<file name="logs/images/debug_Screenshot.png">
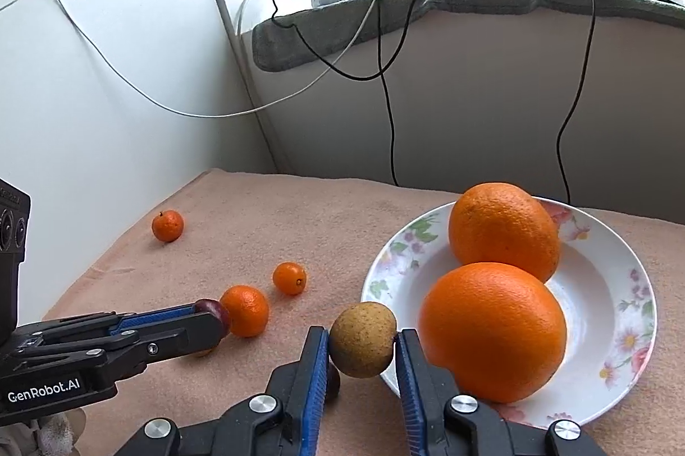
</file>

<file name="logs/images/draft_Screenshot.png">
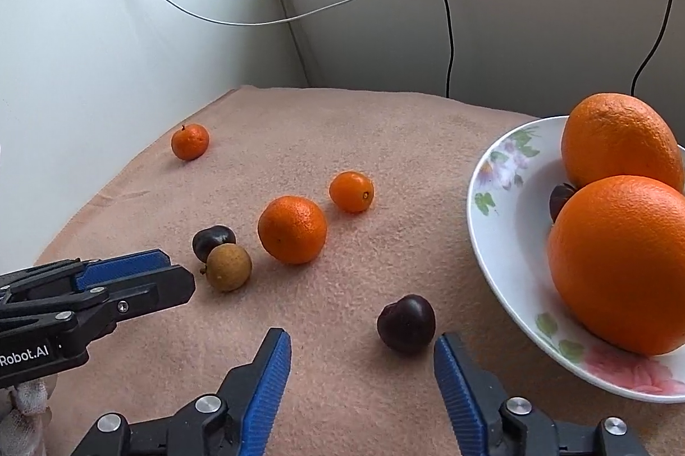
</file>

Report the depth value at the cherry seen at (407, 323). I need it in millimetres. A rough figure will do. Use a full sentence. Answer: The cherry seen at (407, 323) appears at a camera distance of 134 millimeters.
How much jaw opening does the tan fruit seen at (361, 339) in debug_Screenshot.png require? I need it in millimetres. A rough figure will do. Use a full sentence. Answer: To grasp the tan fruit seen at (361, 339) in debug_Screenshot.png, the gripper must open about 22 millimeters.
